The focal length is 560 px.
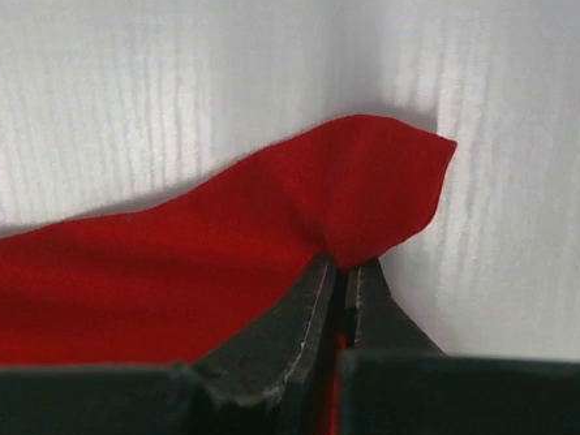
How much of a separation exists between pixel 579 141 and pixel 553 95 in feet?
0.048

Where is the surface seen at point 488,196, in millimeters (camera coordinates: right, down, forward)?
(53, -6, 145)

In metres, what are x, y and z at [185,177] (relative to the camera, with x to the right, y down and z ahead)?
(-0.027, -0.011, 0.151)

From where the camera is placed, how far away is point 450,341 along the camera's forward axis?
0.531ft

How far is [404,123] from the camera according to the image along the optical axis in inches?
5.51

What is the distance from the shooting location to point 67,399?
0.035m

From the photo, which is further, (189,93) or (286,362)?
(189,93)

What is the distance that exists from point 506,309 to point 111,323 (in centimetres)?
11.2

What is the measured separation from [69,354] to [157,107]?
0.248ft

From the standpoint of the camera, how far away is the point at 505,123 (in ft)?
0.451

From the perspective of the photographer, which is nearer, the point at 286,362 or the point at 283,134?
the point at 286,362

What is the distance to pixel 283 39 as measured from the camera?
0.136 meters

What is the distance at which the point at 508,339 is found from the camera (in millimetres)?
160

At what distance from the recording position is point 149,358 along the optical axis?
16.6 centimetres

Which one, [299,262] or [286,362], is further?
[299,262]

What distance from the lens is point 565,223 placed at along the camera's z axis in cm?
14.6

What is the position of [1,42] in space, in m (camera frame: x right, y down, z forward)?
(-0.069, -0.042, 0.142)

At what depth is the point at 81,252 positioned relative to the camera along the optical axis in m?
0.156

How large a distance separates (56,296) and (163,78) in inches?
2.63

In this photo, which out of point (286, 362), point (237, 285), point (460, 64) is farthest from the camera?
point (237, 285)

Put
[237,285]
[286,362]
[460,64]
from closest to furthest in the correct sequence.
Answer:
[286,362] → [460,64] → [237,285]

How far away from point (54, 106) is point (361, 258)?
8.7 centimetres

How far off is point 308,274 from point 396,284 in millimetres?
41
